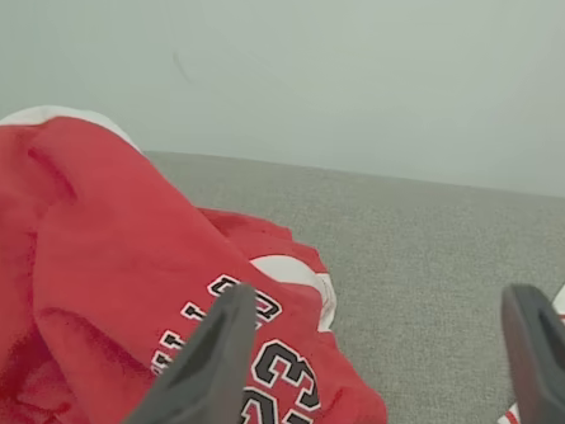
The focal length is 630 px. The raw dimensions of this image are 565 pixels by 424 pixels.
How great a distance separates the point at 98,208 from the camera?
0.770 ft

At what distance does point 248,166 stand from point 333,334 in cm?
22.3

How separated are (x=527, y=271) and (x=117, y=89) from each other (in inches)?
19.00

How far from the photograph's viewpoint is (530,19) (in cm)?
56.4

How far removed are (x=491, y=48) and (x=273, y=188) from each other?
0.282 meters

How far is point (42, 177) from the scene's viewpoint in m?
0.254

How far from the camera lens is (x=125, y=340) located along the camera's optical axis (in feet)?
0.707

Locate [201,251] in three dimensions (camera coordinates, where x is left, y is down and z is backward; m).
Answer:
(0.029, 0.015, -0.230)

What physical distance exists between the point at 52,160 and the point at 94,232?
0.045 metres

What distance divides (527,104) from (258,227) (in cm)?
38.0

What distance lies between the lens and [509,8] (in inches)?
22.17

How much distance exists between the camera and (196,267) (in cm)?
22.7

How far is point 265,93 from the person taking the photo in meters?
0.648

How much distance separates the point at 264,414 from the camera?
221 mm

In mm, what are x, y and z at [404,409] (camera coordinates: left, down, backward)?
(-52, 85, -260)

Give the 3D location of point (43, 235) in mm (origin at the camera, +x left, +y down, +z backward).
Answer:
(84, 9, -234)

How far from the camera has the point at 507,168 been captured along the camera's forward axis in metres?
0.636
